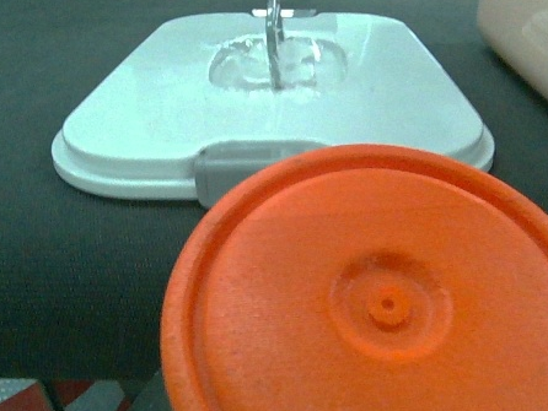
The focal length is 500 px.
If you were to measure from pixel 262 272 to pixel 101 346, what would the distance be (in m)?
0.170

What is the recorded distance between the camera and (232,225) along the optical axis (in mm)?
67

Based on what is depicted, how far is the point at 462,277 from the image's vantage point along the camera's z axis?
0.207ft

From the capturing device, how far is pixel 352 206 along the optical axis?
66 mm

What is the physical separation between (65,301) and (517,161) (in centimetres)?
23.1

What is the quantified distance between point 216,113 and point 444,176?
0.762ft

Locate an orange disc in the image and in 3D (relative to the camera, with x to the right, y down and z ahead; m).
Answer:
(385, 309), at (0.014, 0.013, 0.061)

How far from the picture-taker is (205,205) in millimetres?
231

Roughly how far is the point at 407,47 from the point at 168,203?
10.17 inches

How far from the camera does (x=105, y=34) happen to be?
535 mm

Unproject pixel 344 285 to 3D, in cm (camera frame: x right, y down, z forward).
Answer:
(0.9, 1.0, 6.3)

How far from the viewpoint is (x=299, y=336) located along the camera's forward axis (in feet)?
0.201

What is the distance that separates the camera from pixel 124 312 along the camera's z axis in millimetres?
206

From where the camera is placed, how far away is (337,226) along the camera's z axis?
6.5 centimetres

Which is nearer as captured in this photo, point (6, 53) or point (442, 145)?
point (442, 145)

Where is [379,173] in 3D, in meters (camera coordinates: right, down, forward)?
(0.015, -0.005, 0.069)

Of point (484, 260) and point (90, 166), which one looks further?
point (90, 166)

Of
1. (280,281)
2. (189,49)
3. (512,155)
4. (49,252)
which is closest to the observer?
(280,281)
